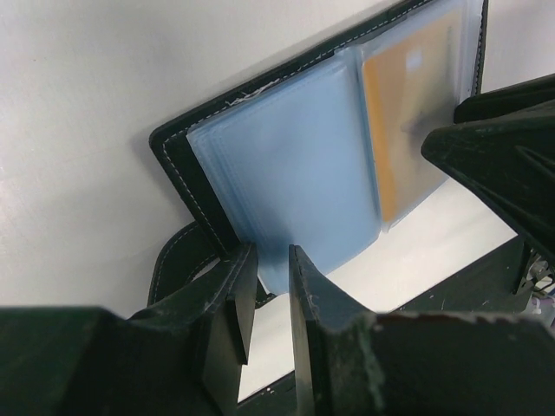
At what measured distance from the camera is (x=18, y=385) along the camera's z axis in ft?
0.099

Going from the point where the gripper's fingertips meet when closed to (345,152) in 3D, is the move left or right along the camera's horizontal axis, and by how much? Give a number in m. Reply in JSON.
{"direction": "right", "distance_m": 0.032}

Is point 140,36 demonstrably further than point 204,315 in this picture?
Yes

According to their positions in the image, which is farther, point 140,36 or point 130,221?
point 130,221

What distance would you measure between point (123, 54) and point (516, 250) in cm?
34.3

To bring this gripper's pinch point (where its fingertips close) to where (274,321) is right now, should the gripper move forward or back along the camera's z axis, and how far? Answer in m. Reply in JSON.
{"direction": "forward", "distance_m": 0.040}

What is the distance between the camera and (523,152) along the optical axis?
0.120m

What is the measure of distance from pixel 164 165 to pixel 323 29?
77mm

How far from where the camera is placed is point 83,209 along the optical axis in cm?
11.3

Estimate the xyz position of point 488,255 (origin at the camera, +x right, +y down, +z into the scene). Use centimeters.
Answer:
(17.4, 3.7, 28.3)

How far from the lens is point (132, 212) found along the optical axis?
122 millimetres

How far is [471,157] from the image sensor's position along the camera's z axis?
135mm

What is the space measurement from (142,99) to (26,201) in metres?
0.048

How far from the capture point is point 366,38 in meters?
0.132

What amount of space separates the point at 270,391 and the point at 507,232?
9.04 inches

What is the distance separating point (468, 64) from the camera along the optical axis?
16.3 centimetres

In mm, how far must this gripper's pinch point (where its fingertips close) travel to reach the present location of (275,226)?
11

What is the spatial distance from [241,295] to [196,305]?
0.089 ft

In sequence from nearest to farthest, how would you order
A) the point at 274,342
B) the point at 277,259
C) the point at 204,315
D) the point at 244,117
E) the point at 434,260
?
the point at 204,315, the point at 244,117, the point at 277,259, the point at 274,342, the point at 434,260

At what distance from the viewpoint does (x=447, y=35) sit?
0.481ft

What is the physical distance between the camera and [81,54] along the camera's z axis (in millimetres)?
95

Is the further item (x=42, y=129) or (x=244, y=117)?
(x=244, y=117)

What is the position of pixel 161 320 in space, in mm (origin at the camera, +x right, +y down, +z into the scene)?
(-24, 22, 67)

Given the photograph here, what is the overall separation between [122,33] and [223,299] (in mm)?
81

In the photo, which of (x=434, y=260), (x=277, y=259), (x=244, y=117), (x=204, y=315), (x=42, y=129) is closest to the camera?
(x=204, y=315)

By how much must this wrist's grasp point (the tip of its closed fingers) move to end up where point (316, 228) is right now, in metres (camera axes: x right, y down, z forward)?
(0.021, -0.008, 0.007)

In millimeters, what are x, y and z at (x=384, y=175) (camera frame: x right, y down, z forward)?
(49, -17, 161)
